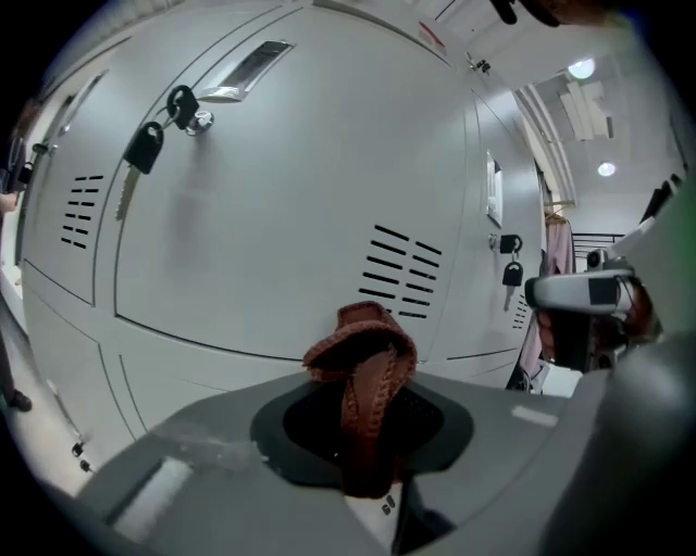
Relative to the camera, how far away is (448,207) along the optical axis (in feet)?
0.420

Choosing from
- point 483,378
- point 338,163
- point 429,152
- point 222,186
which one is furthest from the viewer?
point 483,378

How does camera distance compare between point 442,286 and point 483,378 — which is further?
point 483,378

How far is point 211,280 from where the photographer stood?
0.264 ft

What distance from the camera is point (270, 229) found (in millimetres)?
88

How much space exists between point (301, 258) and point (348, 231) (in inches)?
1.36

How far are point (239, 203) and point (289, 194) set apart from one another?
30mm

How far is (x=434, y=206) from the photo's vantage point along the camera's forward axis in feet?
0.403

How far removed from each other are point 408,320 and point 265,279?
0.109 meters

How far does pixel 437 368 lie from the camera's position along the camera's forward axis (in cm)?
14.9

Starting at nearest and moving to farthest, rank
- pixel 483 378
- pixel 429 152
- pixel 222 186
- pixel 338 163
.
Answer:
pixel 222 186
pixel 338 163
pixel 429 152
pixel 483 378

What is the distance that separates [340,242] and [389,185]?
0.190ft

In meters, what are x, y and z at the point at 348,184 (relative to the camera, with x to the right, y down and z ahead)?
(-0.002, -0.065, 0.099)

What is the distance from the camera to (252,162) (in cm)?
7.8

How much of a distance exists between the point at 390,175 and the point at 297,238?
0.083 metres

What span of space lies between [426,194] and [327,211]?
8.5cm

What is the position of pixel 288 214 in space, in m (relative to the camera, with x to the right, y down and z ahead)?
(-0.037, -0.041, 0.090)

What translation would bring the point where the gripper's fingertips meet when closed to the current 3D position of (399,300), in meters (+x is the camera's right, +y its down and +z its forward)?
(0.029, -0.040, 0.012)

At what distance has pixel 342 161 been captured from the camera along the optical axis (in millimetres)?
95

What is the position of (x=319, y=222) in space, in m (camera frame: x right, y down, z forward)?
(-0.020, -0.037, 0.097)

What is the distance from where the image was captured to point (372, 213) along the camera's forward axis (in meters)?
0.107

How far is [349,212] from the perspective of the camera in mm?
102

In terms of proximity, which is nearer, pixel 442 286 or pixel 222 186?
pixel 222 186

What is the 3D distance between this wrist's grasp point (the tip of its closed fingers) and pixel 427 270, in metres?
0.085

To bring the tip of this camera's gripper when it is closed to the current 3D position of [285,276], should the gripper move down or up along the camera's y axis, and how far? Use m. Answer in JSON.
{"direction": "up", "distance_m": 0.057}

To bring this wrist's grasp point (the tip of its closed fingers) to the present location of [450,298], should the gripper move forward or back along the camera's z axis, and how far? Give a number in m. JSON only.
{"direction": "forward", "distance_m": 0.031}

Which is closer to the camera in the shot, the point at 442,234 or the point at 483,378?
the point at 442,234
